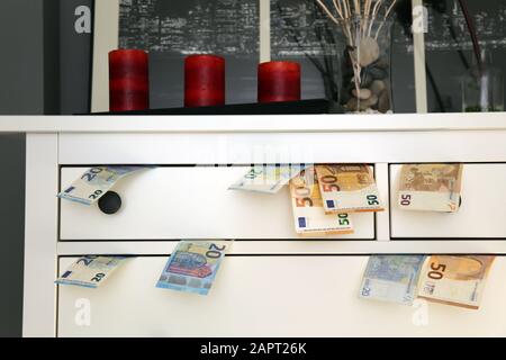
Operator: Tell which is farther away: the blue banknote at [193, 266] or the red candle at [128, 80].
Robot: Farther: the red candle
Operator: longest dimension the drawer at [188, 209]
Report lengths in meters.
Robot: around 0.45 m
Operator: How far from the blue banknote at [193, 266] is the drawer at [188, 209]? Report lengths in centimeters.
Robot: I'd say 9 cm.
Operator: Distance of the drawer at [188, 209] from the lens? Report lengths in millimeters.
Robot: Maybe 1142 mm.
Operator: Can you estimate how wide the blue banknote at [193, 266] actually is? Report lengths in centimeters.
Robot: Looks like 8 cm.
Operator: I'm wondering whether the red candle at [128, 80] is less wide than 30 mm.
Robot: No
